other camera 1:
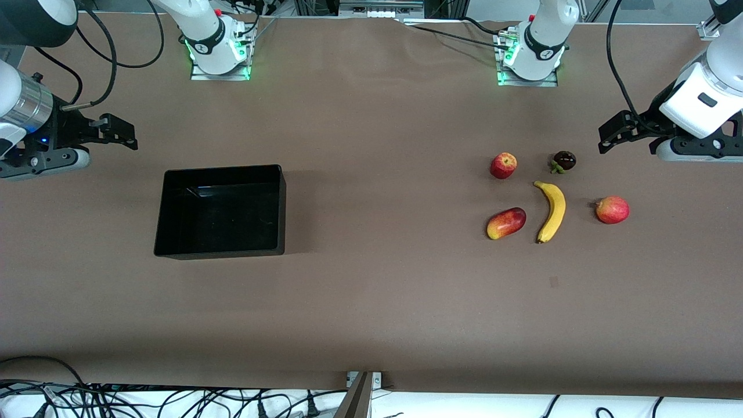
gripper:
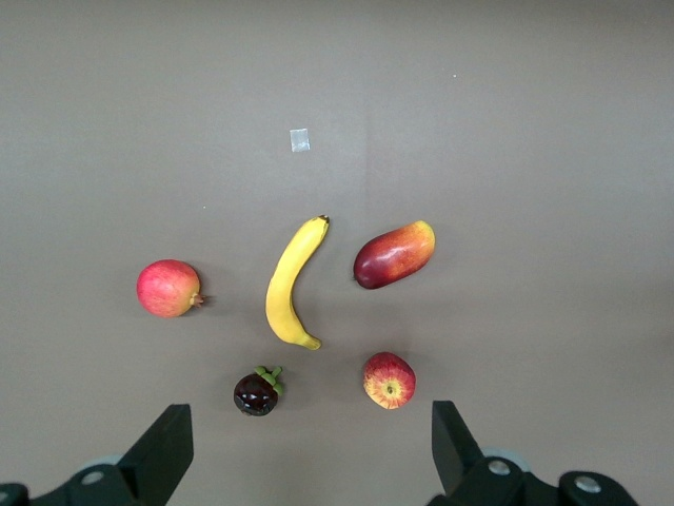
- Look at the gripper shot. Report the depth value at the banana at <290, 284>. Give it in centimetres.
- 55.2 cm or so.
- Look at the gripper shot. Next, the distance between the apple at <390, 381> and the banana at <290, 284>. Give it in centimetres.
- Roughly 18.6 cm in a straight line.
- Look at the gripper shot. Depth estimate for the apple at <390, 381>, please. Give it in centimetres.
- 54.1 cm from the camera.
